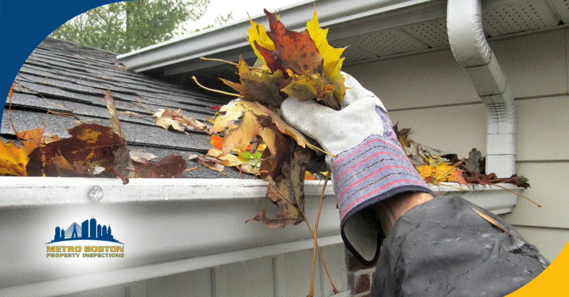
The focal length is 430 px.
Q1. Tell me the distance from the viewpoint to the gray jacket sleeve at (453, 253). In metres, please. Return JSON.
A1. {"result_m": 0.410}

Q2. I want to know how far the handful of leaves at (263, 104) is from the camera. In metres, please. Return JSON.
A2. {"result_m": 0.596}

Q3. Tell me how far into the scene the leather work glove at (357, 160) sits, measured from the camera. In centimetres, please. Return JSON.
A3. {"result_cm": 53.4}

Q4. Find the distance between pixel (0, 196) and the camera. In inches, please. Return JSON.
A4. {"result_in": 13.9}

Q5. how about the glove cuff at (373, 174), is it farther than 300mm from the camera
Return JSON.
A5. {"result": true}

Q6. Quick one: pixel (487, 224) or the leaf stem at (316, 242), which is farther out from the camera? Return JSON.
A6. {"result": "leaf stem at (316, 242)"}

